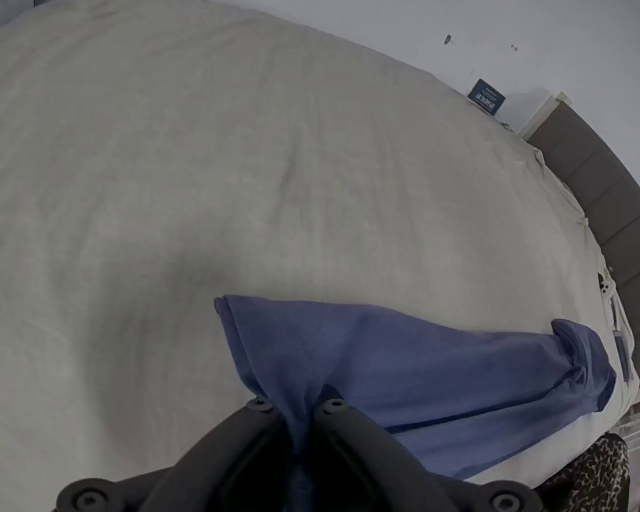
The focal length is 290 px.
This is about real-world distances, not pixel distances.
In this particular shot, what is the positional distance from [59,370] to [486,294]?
412 millimetres

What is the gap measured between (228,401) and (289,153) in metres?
0.240

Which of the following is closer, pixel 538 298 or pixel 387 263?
pixel 387 263

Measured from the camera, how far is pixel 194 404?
143 millimetres

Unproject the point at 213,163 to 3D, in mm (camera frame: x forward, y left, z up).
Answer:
(242, 97, 86)

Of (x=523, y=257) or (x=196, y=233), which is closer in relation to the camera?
(x=196, y=233)

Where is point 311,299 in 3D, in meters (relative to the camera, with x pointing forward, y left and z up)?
(0.212, 0.006, -0.033)

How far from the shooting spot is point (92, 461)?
98 millimetres

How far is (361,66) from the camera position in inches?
23.40

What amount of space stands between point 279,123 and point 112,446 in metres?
0.342

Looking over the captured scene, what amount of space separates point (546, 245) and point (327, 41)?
75.5cm

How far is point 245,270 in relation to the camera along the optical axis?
0.666ft

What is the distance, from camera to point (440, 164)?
17.03 inches

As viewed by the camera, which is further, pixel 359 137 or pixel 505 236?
pixel 505 236

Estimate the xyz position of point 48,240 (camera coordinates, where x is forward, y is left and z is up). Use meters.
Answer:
(0.146, 0.199, 0.013)

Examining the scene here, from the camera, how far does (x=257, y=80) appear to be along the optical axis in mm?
352

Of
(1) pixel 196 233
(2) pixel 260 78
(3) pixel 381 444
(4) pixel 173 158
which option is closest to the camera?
(3) pixel 381 444

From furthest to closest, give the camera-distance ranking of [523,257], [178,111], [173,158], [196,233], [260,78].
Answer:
1. [523,257]
2. [260,78]
3. [178,111]
4. [173,158]
5. [196,233]

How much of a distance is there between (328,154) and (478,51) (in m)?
1.083

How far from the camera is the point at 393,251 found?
276mm

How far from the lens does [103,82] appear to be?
0.800 ft

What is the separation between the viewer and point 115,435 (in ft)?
0.370

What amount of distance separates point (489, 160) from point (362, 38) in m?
0.664
